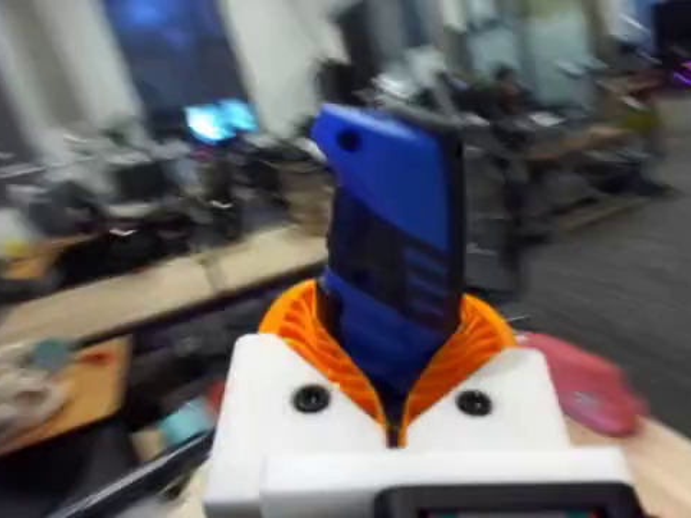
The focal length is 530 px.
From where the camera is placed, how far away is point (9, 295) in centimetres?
280.0

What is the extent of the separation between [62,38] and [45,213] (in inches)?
63.25

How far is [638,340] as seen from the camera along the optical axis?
7.634 feet

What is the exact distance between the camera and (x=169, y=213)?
12.376 feet

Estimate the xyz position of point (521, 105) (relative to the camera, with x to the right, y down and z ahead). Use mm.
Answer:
(1421, -1238, 4140)

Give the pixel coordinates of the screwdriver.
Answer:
(393,274)

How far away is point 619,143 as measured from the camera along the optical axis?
416.6 cm

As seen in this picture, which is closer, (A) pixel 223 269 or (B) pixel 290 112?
(A) pixel 223 269

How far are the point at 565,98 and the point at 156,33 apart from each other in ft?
12.362

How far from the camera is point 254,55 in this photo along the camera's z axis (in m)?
5.001

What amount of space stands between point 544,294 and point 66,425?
244.9 cm

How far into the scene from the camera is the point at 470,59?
16.175 feet

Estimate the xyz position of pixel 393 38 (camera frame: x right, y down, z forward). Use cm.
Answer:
(45.4, -207.2, 487.9)

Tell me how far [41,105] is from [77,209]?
5.429 feet

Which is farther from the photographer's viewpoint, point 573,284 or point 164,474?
point 573,284

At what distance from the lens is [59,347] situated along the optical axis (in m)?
1.633

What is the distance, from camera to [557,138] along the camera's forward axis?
408.5cm

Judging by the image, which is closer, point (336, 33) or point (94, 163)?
point (94, 163)
